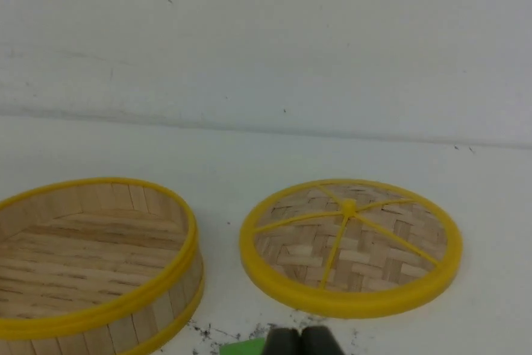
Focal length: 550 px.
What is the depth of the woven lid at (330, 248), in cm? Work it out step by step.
Physical size ≈ 20.6 cm
Opposite edges: (241, 248), (461, 248)
Apparent size = 461 − 241 = 220 px
Depth = focal length × physical size / apparent size = 550 × 20.6 / 220 = 51.5 cm
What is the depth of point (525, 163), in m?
0.680
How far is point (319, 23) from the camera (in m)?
0.692
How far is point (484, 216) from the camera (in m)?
0.587
